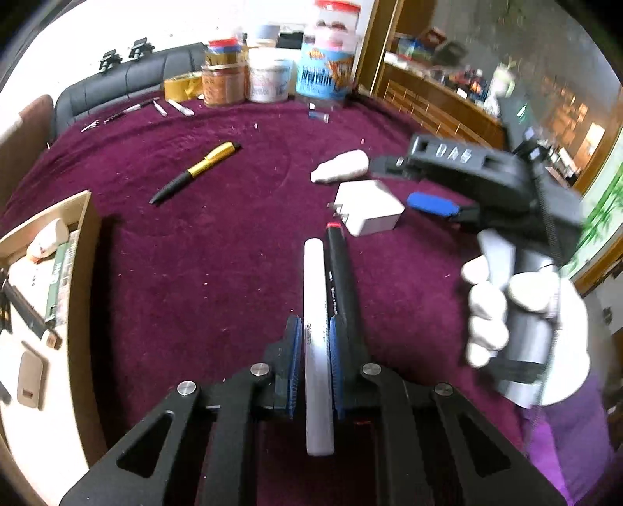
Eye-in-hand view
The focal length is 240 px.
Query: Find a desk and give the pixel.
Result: (218,280)
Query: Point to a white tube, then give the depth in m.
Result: (315,310), 0.139 m
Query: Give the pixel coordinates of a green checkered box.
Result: can't see any green checkered box
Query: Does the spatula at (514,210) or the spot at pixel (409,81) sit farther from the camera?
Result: not in this picture
